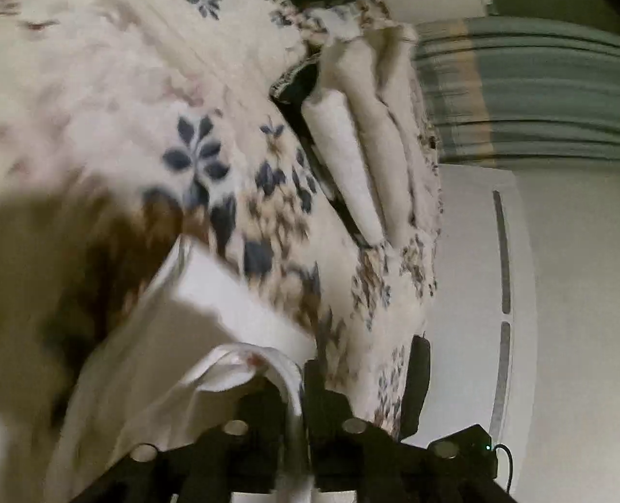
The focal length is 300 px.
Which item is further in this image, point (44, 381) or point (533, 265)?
point (533, 265)

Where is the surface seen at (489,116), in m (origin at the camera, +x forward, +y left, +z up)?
(1.295, -0.996, 0.773)

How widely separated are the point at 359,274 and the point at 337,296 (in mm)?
85

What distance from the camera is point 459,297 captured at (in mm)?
1133

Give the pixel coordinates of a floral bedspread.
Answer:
(102, 106)

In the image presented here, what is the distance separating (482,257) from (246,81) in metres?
1.31

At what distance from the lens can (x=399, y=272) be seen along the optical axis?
64.5 centimetres

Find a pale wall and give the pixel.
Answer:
(578, 301)

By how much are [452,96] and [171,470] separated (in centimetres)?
174.2

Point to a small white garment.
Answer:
[190,330]

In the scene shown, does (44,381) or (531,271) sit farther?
(531,271)

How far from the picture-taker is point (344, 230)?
16.30 inches

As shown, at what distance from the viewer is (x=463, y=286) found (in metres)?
1.16

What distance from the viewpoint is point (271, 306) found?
0.25 meters

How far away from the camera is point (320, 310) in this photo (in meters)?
0.34

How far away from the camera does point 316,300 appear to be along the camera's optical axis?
13.26 inches

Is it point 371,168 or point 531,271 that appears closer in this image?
point 371,168

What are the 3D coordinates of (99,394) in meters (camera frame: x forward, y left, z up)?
(0.099, 0.098, -0.064)

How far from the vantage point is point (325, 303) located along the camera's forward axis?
0.35m

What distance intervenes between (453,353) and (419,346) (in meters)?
0.29
